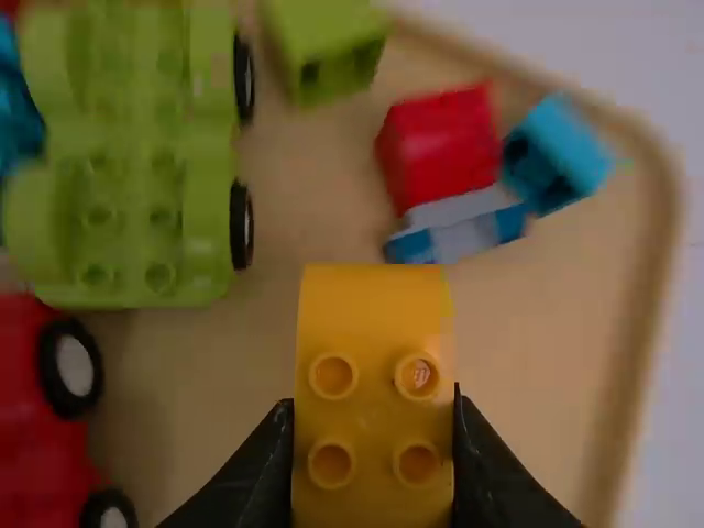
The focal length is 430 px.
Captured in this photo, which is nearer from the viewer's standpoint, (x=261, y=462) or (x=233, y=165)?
(x=261, y=462)

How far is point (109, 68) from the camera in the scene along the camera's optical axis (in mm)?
109

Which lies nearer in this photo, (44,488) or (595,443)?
(44,488)

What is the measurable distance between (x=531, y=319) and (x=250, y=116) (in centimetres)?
11.3

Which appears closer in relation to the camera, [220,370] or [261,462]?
[261,462]

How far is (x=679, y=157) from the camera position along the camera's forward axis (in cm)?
15.8

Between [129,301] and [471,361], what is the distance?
10.0 cm

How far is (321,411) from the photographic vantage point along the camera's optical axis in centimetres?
8.3

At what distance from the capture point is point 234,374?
130 millimetres

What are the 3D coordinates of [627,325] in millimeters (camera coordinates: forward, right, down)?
(147, 92, 20)

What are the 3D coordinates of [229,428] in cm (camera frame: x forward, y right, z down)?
(12.7, -3.9, 4.8)

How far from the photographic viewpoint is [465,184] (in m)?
0.129

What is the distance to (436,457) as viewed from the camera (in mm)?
81

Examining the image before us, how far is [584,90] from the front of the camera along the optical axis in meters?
0.156

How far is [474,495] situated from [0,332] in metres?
0.108

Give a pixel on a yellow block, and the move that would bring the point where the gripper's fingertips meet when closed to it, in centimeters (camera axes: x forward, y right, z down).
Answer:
(375,396), offset (-1.1, 0.2, -1.0)

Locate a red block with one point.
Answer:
[440,142]

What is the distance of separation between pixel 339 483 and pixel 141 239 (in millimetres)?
73

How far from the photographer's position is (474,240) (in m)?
0.133
